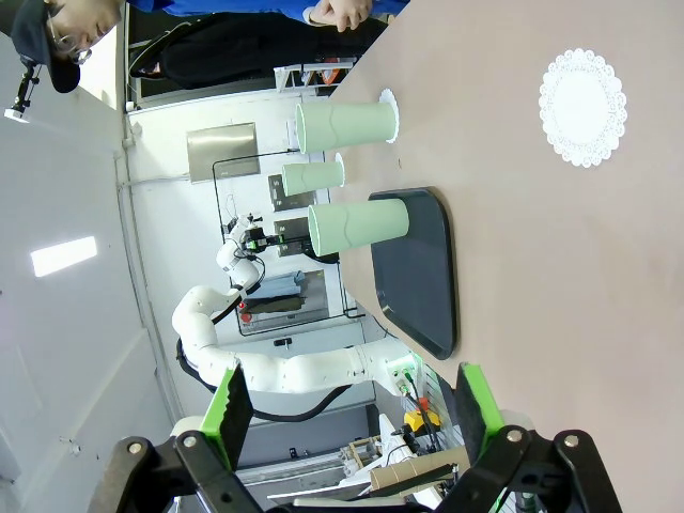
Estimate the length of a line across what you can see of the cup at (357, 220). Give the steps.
Actual size ≈ 7.0 cm
Edge pixels: (355, 203), (362, 245)
Size in the image = √((362 − 355)² + (245 − 203)²) = 43 px
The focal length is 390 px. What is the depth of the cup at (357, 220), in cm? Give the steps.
Depth = focal length × actual size ÷ size in the image = 390 × 7.0 ÷ 43 = 63.5 cm
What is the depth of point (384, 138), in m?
0.643
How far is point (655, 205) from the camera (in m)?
0.207
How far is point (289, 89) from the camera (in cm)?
404.5
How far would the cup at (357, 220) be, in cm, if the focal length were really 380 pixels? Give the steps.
Depth = focal length × actual size ÷ size in the image = 380 × 7.0 ÷ 43 = 61.9 cm
